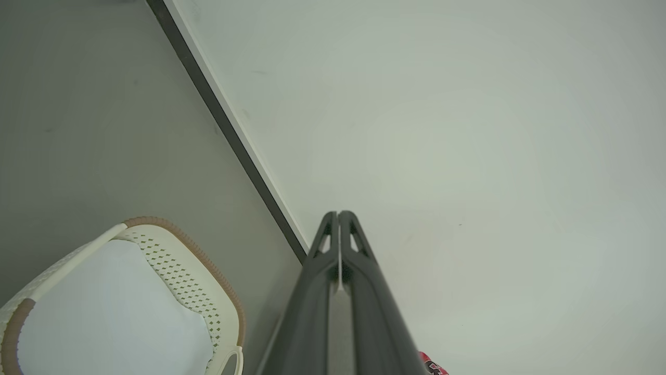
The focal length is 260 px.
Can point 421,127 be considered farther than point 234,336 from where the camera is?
Yes

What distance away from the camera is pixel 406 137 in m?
0.68

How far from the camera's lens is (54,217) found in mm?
357

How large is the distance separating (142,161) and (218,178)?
206mm

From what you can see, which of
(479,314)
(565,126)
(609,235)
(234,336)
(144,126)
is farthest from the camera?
(479,314)

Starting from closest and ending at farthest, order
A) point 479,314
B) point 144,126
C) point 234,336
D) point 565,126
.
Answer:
point 234,336, point 144,126, point 565,126, point 479,314

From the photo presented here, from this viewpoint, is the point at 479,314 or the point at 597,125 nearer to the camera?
the point at 597,125

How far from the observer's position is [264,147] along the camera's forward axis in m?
0.76

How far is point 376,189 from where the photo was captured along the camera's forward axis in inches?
30.52

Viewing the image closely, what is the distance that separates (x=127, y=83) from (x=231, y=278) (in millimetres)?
496

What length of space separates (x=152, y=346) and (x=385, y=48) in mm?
733

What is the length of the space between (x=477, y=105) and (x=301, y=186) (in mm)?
529

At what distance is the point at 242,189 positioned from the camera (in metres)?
0.78

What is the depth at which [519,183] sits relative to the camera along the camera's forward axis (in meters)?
0.70

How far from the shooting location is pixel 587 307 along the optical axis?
34.65 inches

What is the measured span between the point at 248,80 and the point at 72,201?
0.46 meters

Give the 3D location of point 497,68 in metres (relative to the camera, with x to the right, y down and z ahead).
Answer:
(0.369, -0.298, 0.564)

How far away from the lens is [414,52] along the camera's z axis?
573 mm

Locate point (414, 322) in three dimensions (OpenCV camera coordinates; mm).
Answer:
(342, 528, 1080)

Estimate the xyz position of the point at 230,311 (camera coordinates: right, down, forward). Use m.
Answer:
(-0.194, 0.209, 0.469)

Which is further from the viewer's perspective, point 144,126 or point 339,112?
point 339,112

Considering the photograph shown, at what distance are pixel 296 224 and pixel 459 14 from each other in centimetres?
72.5

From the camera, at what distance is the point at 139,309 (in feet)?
1.27
